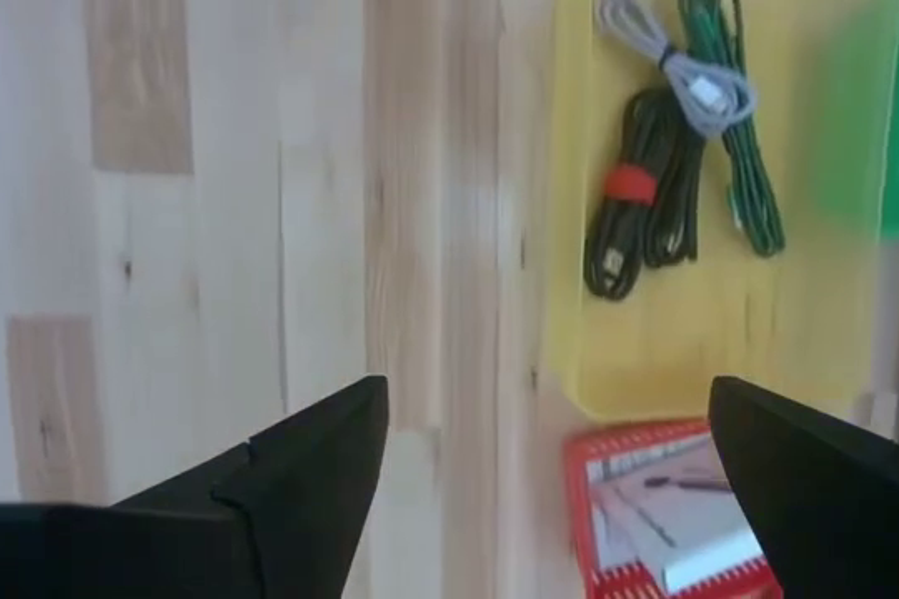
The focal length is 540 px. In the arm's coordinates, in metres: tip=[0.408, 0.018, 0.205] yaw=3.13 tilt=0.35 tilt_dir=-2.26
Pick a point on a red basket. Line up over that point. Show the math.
Red basket: pixel (665, 516)
Going straight down, the gripper lands at: (437, 301)
Error right in the image ≈ 0.114 m
Error up in the image ≈ -0.113 m
Image right, in the arm's axes = (cos(yaw), sin(yaw)) = (cos(3.13), sin(3.13)) = (-1.000, 0.012)
Image up, in the arm's axes = (-sin(yaw), cos(yaw)) = (-0.012, -1.000)
Move = error right * image right + error up * image up = 0.114 * (-1.000, 0.012) + (-0.113) * (-0.012, -1.000) = (-0.113, 0.114) m
Target = tip + move = (0.408, 0.018) + (-0.113, 0.114) = (0.295, 0.132) m
Length of the move = sqrt((-0.113)^2 + 0.114^2) = 0.161 m
Already lined up (within 0.02 m)? 0.161 >= 0.02, so no
